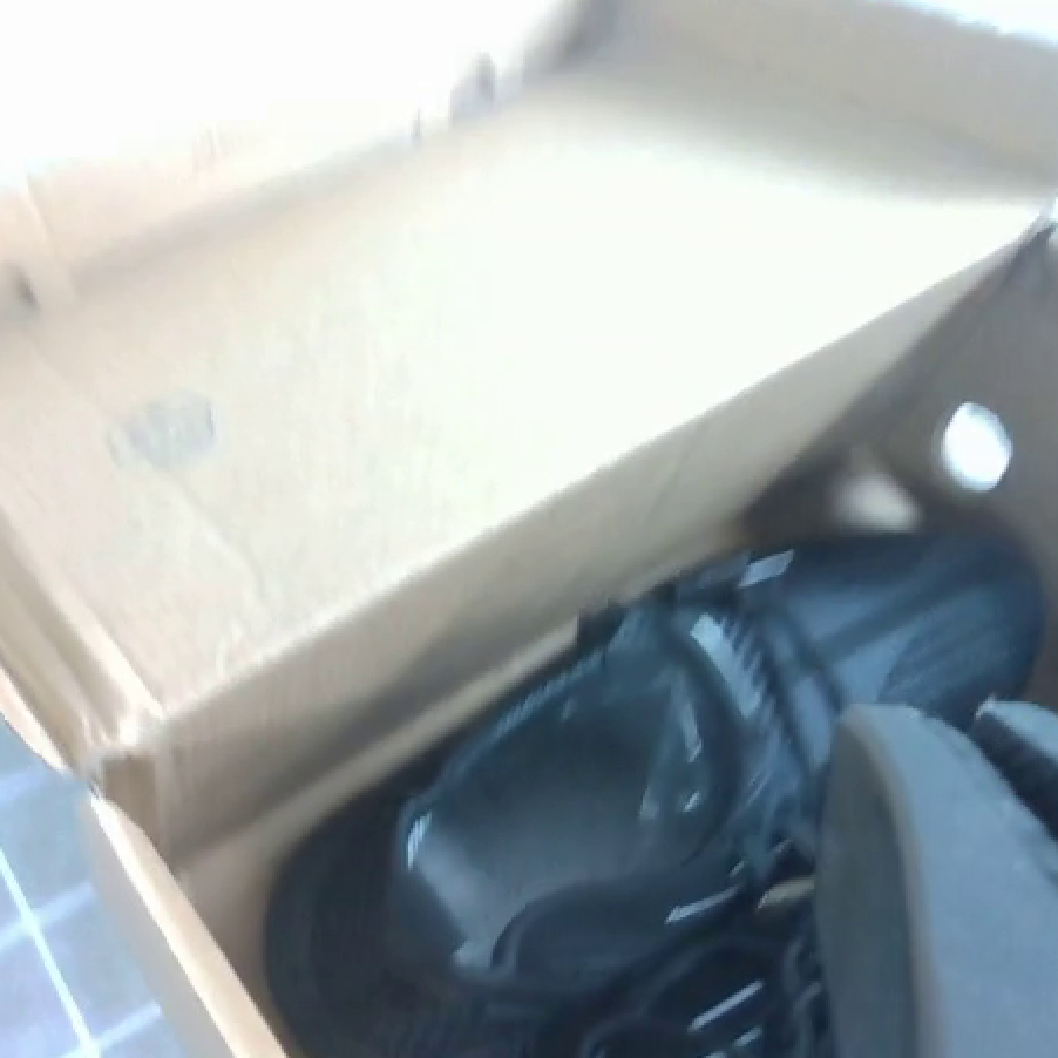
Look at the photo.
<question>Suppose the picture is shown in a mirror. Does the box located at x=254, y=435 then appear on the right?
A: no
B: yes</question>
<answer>B</answer>
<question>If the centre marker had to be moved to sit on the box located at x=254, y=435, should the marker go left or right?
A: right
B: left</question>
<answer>B</answer>
